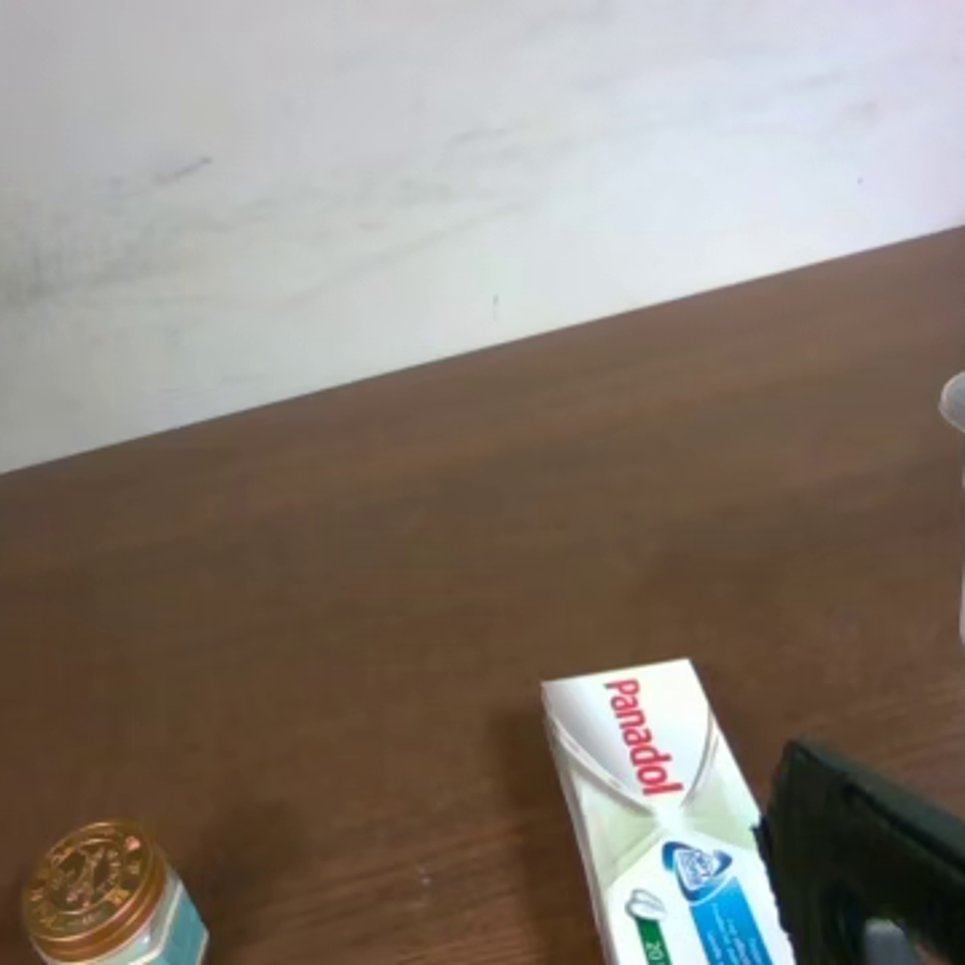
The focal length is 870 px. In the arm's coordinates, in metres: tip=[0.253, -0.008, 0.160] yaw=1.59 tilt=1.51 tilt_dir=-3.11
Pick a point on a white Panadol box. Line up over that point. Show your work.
White Panadol box: pixel (674, 818)
Spot straight below the gripper: below the image
Gap right in the image: about 0.061 m
Gap up in the image: about 0.099 m
Image right, in the arm's axes = (cos(yaw), sin(yaw)) = (cos(1.59), sin(1.59)) = (-0.019, 1.000)
Image up, in the arm's axes = (-sin(yaw), cos(yaw)) = (-1.000, -0.019)
Move = gap right * image right + gap up * image up = 0.061 * (-0.019, 1.000) + 0.099 * (-1.000, -0.019) = (-0.100, 0.059) m
Target = tip + move = (0.253, -0.008) + (-0.100, 0.059) = (0.153, 0.051) m
Length of the move = sqrt((-0.100)^2 + 0.059^2) = 0.116 m
Already lined up (within 0.02 m)? 0.116 >= 0.02, so no
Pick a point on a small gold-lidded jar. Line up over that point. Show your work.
Small gold-lidded jar: pixel (105, 899)
Spot straight below the gripper: below the image
Gap right in the image: about -0.094 m
Gap up in the image: about 0.082 m
Image right, in the arm's axes = (cos(yaw), sin(yaw)) = (cos(1.59), sin(1.59)) = (-0.019, 1.000)
Image up, in the arm's axes = (-sin(yaw), cos(yaw)) = (-1.000, -0.019)
Move = gap right * image right + gap up * image up = -0.094 * (-0.019, 1.000) + 0.082 * (-1.000, -0.019) = (-0.080, -0.096) m
Target = tip + move = (0.253, -0.008) + (-0.080, -0.096) = (0.173, -0.104) m
Length of the move = sqrt((-0.080)^2 + (-0.096)^2) = 0.125 m
Already lined up (within 0.02 m)? 0.125 >= 0.02, so no
